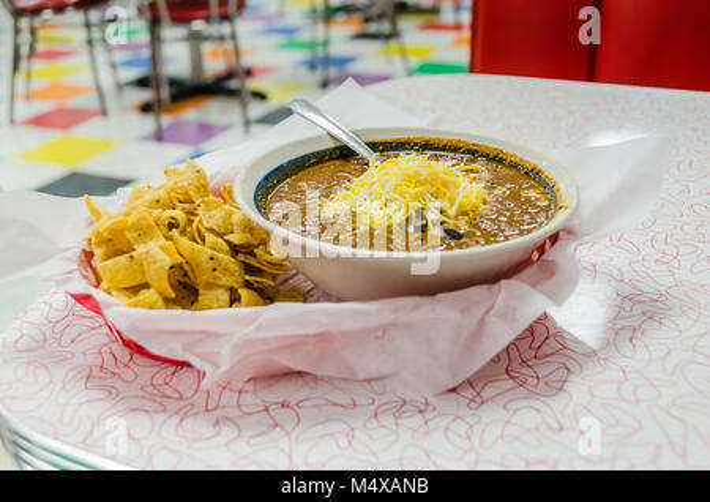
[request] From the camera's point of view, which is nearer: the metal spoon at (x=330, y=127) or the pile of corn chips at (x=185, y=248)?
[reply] The closer one is the pile of corn chips.
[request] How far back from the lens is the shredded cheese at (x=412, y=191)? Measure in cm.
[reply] It's 48.2 cm away.
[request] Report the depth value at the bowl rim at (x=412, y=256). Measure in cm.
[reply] About 43.2 cm.
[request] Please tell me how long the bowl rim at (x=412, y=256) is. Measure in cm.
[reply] It's 15.6 cm long.
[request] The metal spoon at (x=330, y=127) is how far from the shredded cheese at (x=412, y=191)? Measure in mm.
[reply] approx 98 mm
